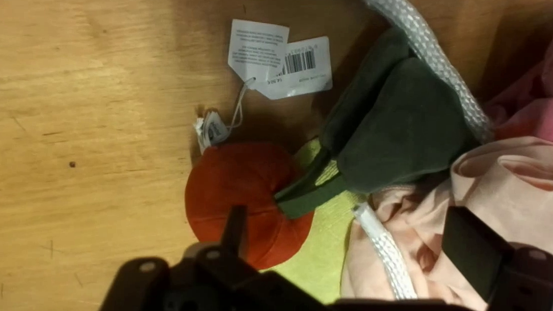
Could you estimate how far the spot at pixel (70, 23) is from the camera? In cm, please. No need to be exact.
Depth: 20 cm.

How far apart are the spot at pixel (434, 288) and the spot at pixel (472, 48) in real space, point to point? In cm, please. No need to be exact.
Somewhere around 16 cm.

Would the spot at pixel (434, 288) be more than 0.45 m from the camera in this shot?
No

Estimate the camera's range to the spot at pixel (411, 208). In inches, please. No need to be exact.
I'd estimate 9 in.

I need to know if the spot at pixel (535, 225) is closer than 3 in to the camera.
No

